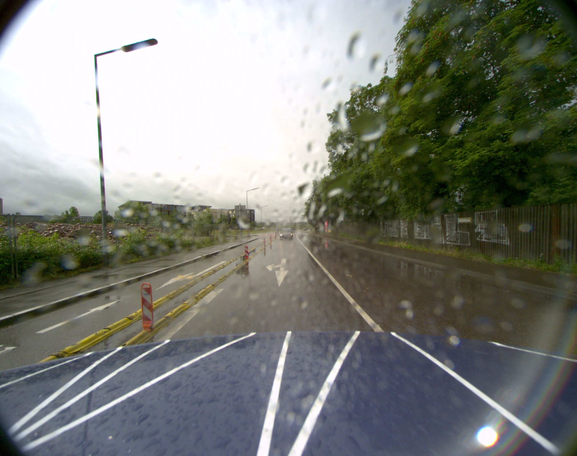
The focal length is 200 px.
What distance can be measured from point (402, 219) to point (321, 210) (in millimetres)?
24176

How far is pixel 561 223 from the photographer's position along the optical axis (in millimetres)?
6120

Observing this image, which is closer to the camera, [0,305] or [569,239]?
[0,305]

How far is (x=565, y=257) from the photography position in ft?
19.8

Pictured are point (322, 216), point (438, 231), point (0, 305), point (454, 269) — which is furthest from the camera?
point (322, 216)

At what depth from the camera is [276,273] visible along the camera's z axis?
767 cm

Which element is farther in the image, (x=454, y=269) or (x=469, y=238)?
(x=454, y=269)

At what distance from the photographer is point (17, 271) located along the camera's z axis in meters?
5.85

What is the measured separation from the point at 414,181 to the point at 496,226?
11.1ft

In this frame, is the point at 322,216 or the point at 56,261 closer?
the point at 56,261

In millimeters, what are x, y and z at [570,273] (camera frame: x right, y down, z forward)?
(7865, 1216, 5682)

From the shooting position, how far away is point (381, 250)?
12779 mm

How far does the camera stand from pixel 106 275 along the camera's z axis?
25.2 ft

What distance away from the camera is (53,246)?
293 inches

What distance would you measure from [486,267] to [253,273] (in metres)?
8.61

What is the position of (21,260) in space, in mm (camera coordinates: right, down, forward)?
(-7898, 900, 5971)

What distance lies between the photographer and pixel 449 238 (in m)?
9.98

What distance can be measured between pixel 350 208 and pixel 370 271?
9.59 metres

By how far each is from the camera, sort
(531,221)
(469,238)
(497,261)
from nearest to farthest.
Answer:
(531,221)
(497,261)
(469,238)

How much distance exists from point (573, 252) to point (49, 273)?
52.9 ft

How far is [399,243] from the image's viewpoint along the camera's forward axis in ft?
47.6

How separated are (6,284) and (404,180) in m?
13.8

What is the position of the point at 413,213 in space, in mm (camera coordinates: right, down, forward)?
(6989, -926, 11485)
